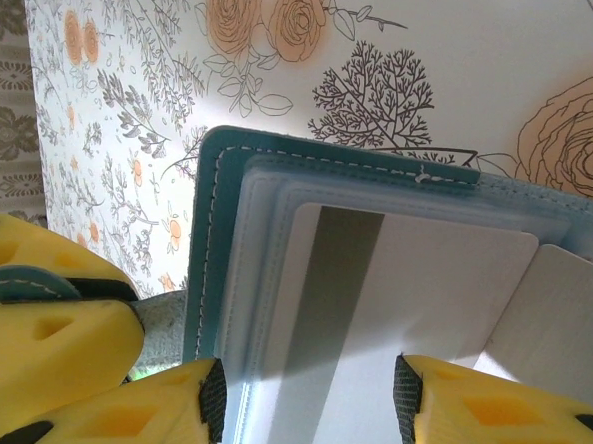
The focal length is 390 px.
I'd like the distance from the camera to pixel (x=206, y=47). -> 181 millimeters.
Can you tell how far the white credit card at (x=383, y=286) is from the camera? -> 85 millimeters.
Give me the depth of pixel (x=220, y=222). -> 79 millimeters.
From where the camera stands, is pixel (x=115, y=341) or pixel (x=474, y=432) closer? -> Pixel (x=474, y=432).
Kindly provide the distance between the white credit card at (x=383, y=286) and pixel (x=545, y=367). -> 43 millimeters.
Camera distance of pixel (x=506, y=159)? -> 96 millimeters.
What's the range from the camera to pixel (x=545, y=367)? -> 87 millimeters.
